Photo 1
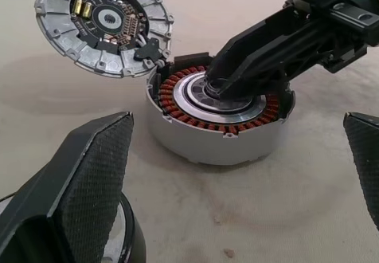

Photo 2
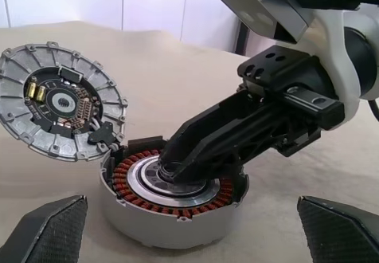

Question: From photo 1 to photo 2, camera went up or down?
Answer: up

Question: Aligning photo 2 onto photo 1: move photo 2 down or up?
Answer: up

